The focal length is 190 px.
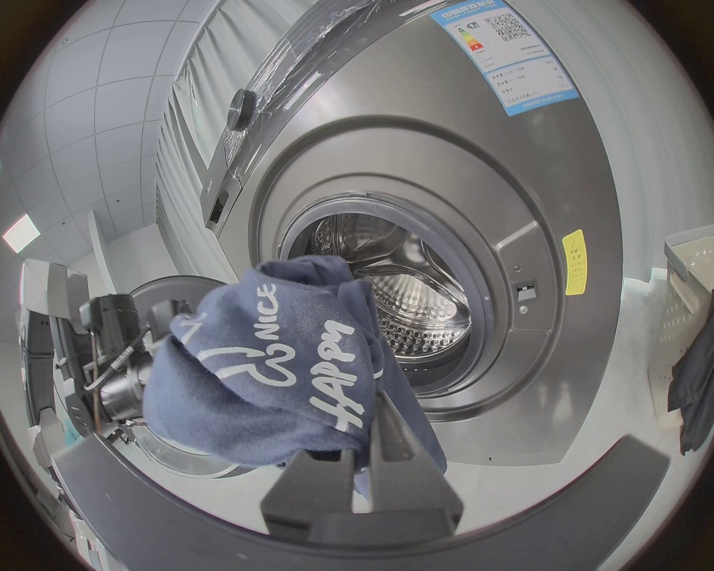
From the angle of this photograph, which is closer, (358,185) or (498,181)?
(498,181)

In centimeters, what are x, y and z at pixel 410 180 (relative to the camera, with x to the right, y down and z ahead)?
(4.5, -8.9, 14.8)

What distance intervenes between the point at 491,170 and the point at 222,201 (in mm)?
392

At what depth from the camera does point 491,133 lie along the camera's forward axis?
0.095m

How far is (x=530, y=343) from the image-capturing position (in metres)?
0.149

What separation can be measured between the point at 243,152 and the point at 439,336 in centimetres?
57.1

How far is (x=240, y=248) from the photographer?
12.74 inches

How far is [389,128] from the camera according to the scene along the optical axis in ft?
0.423

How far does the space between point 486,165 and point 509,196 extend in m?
0.028

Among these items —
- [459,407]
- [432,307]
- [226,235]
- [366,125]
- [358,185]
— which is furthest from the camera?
[432,307]

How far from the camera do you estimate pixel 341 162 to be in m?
0.167

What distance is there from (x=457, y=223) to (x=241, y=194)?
293mm

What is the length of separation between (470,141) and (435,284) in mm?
405

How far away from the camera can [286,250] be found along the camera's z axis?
26.5 cm

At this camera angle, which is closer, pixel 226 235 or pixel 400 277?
pixel 226 235

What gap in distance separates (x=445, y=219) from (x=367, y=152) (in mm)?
90

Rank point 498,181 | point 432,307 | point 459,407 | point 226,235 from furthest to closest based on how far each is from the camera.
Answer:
point 432,307 → point 226,235 → point 459,407 → point 498,181

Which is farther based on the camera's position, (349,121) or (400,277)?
(400,277)

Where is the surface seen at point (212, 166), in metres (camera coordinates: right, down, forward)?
(-0.264, -0.218, 0.266)

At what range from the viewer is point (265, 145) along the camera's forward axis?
0.189m

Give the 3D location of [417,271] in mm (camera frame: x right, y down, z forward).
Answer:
(156, -36, 490)

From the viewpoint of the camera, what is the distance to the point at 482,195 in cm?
12.3

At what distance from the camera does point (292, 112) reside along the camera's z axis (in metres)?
0.152
